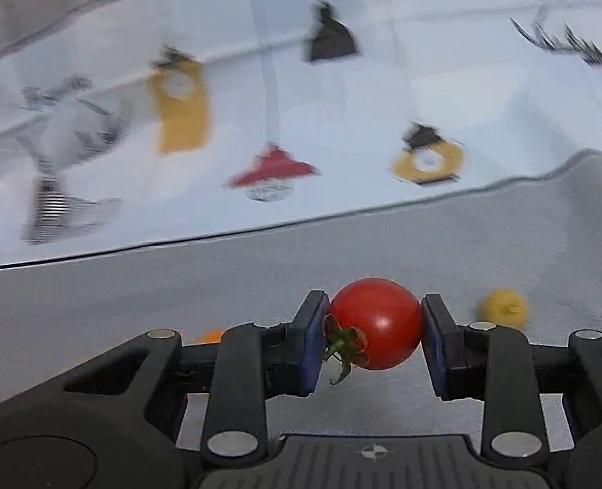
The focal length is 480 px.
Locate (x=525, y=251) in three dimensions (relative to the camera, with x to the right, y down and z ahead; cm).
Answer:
(14.3, 0.7, 28.5)

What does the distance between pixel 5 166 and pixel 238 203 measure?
13.96 inches

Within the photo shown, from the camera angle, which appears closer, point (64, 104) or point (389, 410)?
point (389, 410)

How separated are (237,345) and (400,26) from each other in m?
0.442

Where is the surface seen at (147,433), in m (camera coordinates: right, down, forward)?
(-0.023, 0.027, 0.064)

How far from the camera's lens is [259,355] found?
0.291 feet

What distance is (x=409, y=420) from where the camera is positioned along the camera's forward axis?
0.757 ft

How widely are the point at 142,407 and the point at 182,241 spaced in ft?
1.052

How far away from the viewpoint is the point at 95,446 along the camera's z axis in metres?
0.059

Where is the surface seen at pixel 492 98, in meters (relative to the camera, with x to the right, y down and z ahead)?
(0.175, -0.134, 0.405)

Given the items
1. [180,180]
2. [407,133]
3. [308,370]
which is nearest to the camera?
[308,370]

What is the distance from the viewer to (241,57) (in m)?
0.464

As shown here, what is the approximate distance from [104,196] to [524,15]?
47.2 centimetres

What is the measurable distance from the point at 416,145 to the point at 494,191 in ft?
0.285

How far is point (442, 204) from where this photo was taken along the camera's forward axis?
337mm

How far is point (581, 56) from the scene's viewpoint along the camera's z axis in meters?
0.392

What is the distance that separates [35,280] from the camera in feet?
1.277

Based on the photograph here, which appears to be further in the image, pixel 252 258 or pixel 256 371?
pixel 252 258

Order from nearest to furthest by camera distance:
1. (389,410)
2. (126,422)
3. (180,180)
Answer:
(126,422)
(389,410)
(180,180)

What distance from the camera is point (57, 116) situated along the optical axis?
47.7cm

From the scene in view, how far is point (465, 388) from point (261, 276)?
0.247 m

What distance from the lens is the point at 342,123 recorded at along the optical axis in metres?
0.432

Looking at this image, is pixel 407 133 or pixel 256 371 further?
pixel 407 133
